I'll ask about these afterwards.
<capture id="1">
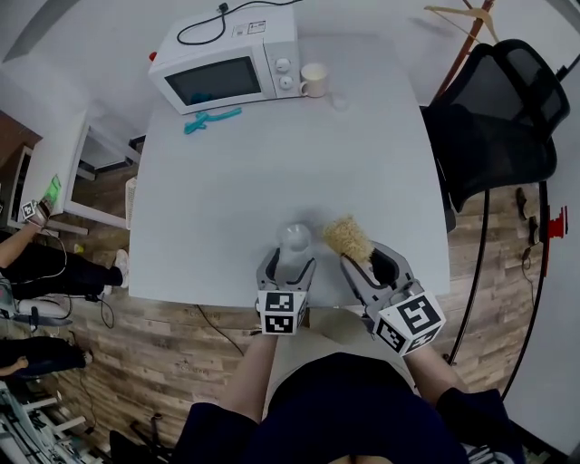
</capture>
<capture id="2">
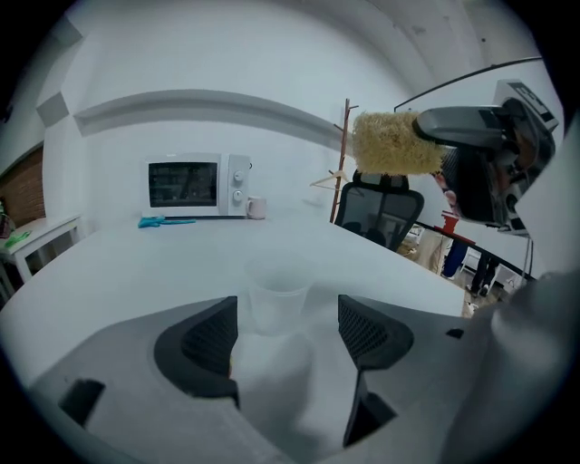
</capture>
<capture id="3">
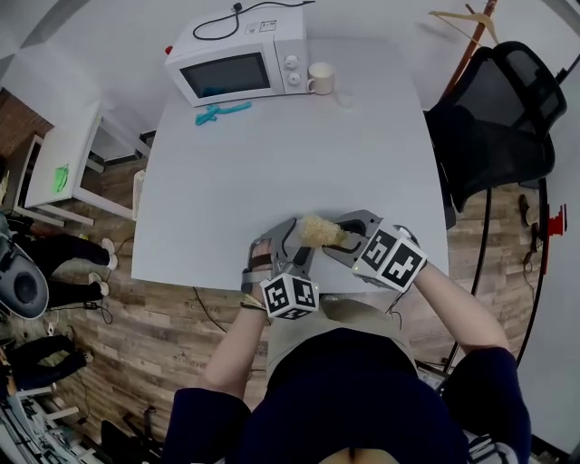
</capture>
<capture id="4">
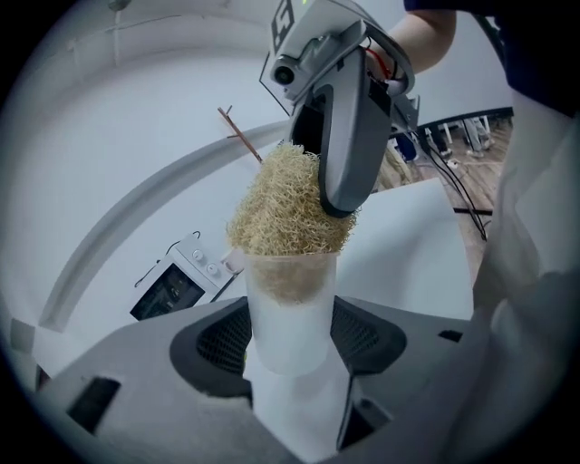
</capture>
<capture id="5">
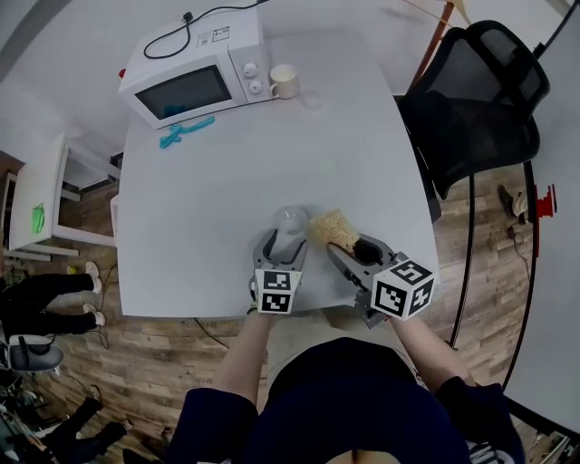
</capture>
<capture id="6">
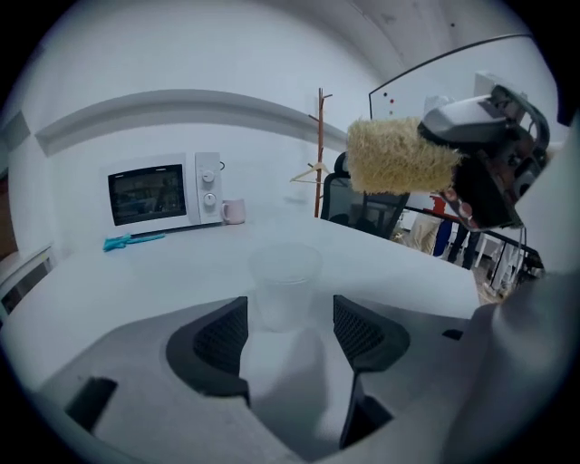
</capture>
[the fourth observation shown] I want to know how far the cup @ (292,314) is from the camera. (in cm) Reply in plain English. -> 6.9 cm, roughly.
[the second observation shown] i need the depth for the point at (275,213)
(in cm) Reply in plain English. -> 76.2 cm from the camera.
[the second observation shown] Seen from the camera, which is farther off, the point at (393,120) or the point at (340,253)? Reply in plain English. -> the point at (340,253)
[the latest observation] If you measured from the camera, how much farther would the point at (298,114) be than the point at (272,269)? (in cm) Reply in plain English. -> By about 62.5 cm.
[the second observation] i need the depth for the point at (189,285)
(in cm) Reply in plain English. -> Its depth is about 17.1 cm.
